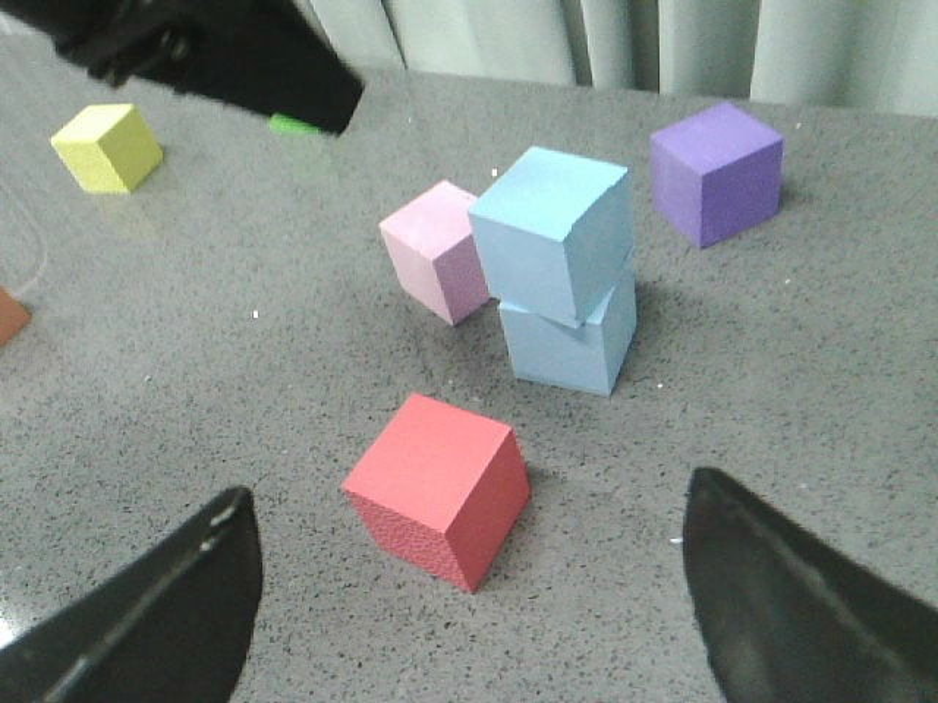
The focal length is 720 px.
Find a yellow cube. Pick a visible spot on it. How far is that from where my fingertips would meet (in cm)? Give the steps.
Where the fingertips would meet: pixel (482, 532), depth ~ 11.7 cm
Yellow cube: pixel (107, 147), depth ~ 68.5 cm
Ahead = object depth - fingertip depth = 68.5 - 11.7 = 56.8 cm
Right of the fingertips ~ -33.8 cm
Down from the fingertips ~ -20.8 cm
Total distance = sqrt(ahead**2 + right**2 + down**2) = sqrt(56.8**2 + (-33.8)**2 + (-20.8)**2) = 69.3 cm
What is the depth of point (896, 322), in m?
0.411
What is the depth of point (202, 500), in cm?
43.2
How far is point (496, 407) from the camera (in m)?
0.432
